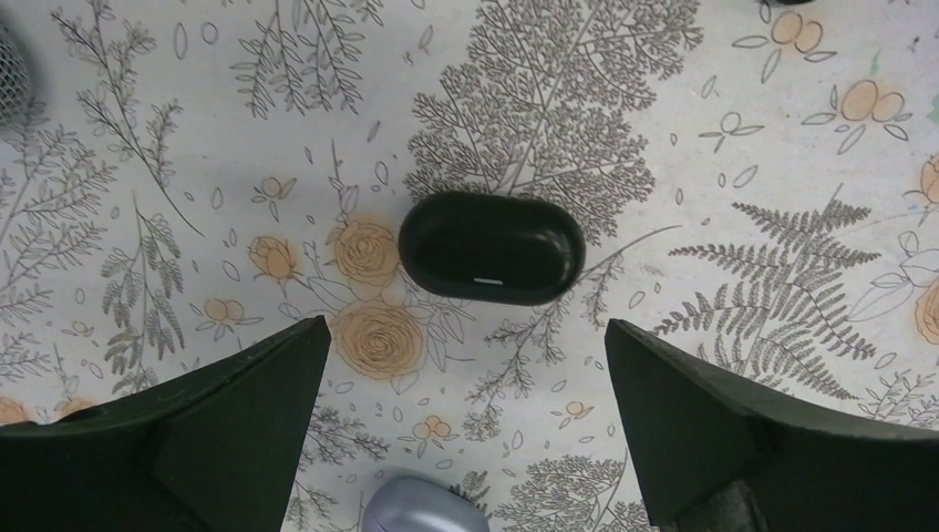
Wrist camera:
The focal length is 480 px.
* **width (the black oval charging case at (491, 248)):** 4cm
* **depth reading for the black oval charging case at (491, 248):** 16cm
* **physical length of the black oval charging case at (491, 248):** 7cm
